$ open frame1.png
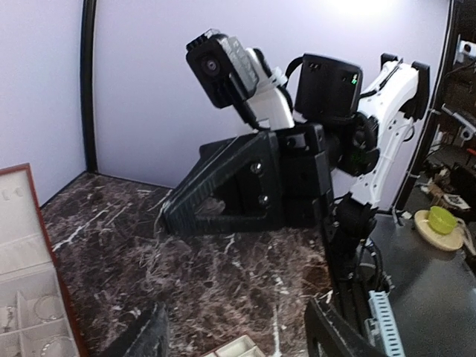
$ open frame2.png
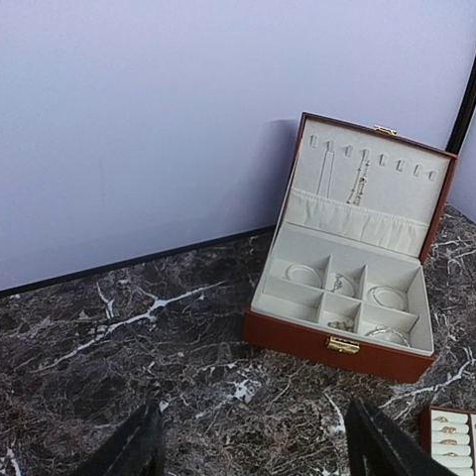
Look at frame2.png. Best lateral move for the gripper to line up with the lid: right.
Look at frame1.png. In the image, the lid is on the left.
